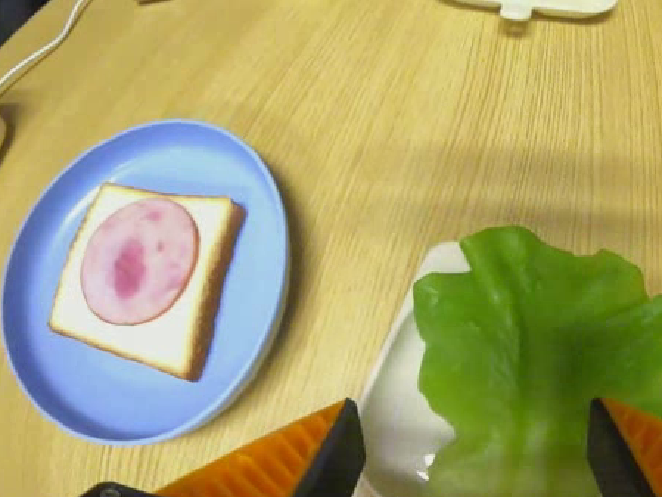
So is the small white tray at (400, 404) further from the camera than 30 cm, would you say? Nope.
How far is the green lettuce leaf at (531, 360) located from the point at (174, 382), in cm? 18.3 cm.
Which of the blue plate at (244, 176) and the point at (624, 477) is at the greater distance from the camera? The blue plate at (244, 176).
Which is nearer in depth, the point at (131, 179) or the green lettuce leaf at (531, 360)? The green lettuce leaf at (531, 360).
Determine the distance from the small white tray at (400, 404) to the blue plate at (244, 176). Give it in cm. 16.3 cm.
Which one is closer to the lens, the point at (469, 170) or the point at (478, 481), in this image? The point at (478, 481).
